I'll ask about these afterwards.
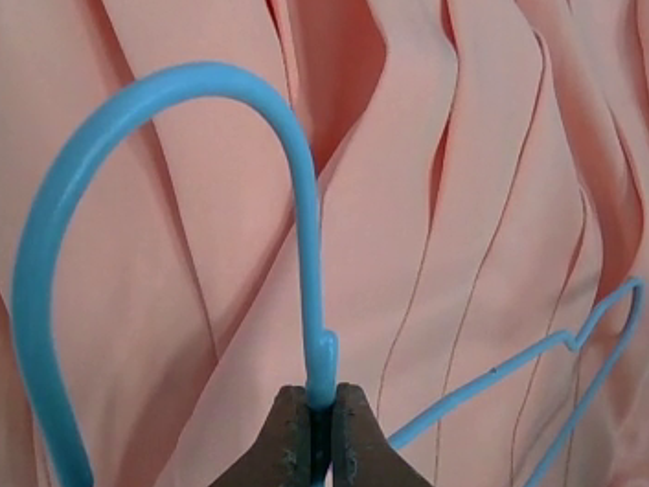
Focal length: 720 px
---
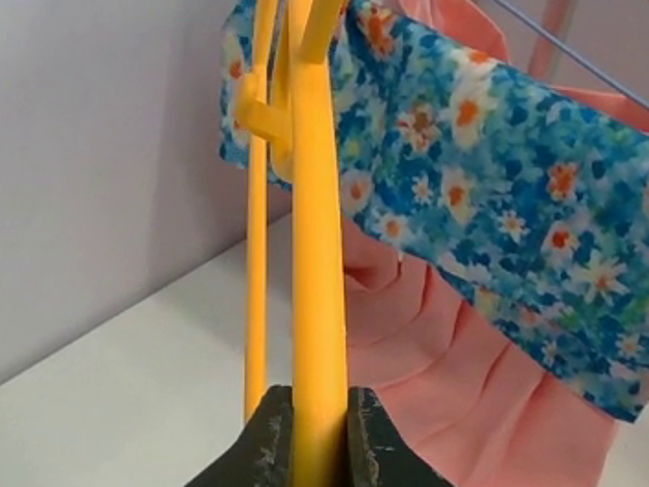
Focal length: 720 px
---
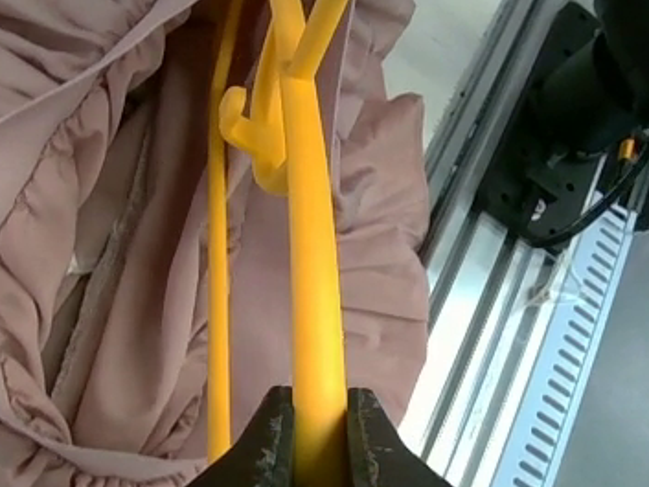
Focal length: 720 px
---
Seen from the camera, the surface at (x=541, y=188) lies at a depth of nineteen inches.
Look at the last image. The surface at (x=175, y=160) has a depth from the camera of thirteen inches.
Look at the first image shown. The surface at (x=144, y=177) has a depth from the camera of eight inches.
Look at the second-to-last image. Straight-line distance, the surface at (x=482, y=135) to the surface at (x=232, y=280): fifteen inches.
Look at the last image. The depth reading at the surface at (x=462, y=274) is seventeen inches.
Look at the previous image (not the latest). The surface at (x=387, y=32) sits twenty inches from the camera.
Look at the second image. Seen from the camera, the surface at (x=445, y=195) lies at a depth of twenty inches.
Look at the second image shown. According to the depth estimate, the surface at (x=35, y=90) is twenty-one inches from the camera.
